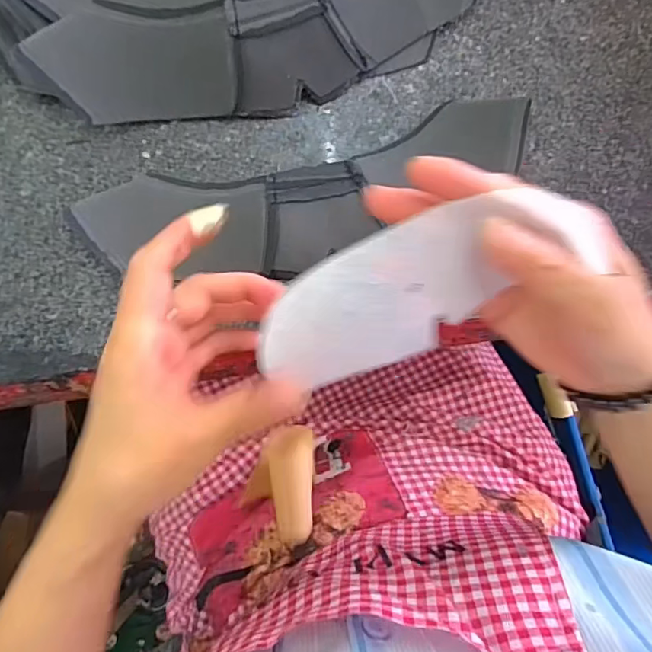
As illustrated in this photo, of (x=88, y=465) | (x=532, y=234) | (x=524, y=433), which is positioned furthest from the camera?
(x=524, y=433)

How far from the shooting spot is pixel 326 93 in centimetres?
35.5

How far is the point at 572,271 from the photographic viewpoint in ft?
0.652

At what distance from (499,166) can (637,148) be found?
0.111 meters

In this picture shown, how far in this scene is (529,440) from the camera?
45.9 centimetres

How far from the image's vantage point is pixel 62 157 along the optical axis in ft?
1.178

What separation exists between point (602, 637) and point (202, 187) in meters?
0.333

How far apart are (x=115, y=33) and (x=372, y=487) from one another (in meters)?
0.355

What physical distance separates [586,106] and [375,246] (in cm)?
26.2

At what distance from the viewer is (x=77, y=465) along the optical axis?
0.242 metres

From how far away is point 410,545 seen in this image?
30.6 cm

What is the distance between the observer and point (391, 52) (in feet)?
1.163

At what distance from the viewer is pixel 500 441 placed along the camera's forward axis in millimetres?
445

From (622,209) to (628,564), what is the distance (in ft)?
0.798

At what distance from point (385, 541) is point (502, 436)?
7.20 inches

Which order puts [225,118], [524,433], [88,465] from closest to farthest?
[88,465] → [225,118] → [524,433]

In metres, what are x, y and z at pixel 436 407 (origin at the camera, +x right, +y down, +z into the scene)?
(0.104, 0.072, 0.469)

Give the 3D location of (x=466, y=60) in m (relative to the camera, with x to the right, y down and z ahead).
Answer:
(0.106, -0.198, 0.362)

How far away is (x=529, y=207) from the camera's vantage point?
20.1 cm

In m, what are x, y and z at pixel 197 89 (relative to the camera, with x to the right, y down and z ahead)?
(-0.084, -0.161, 0.344)

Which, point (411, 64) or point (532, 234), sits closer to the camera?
point (532, 234)

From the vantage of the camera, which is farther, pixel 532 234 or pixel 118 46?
pixel 118 46

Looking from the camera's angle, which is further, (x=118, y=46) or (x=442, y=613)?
(x=118, y=46)
